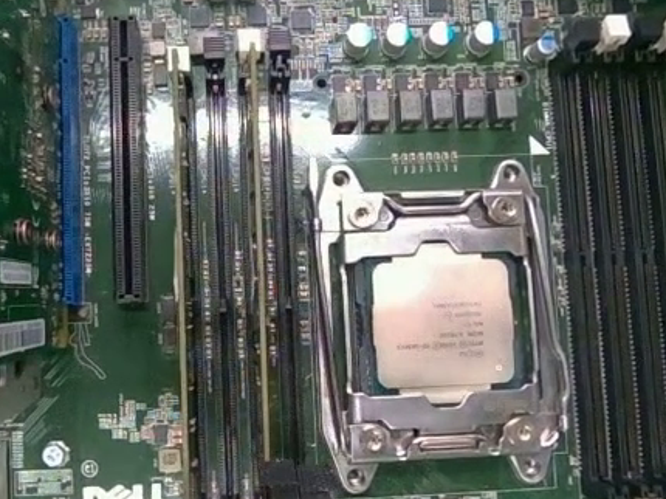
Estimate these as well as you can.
To grasp the processor seen at column 439, row 324, what opening width is needed, in m?
0.044
Checking: how far is the processor seen at column 439, row 324 from my camera right now, in m?
0.189
How far is the processor seen at column 439, row 324 located from the ram seen at column 260, row 264, in m?
0.058
What's the range from the camera to the ram seen at column 260, row 264, in m?
0.195
